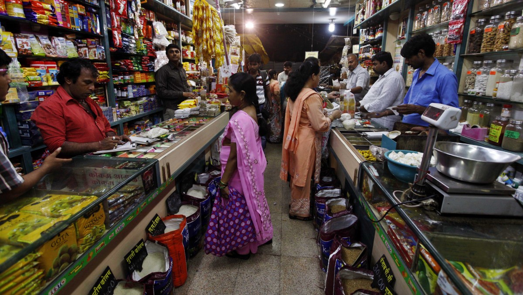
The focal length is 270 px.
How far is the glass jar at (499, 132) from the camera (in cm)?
205.7
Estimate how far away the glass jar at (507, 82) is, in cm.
226.8
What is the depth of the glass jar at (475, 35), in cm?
270.1
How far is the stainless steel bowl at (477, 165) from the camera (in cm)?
109.7
